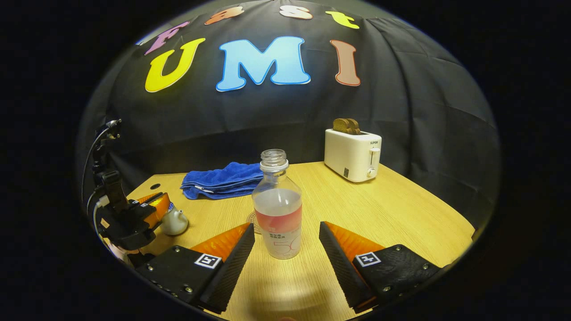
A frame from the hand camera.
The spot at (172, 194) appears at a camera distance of 15.6 inches.
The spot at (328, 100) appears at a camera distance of 21.0 inches.
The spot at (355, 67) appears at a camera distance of 18.9 inches.
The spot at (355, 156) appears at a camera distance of 15.7 inches.
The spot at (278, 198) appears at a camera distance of 5.7 inches.
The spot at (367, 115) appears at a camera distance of 22.7 inches.
